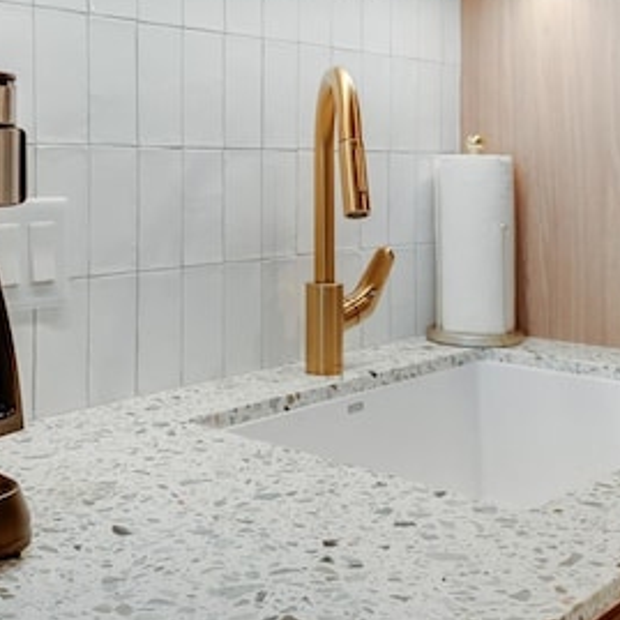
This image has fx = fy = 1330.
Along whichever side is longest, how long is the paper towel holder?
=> ~0.29m.
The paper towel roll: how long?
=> ~0.24m.
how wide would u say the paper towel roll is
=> ~0.10m.
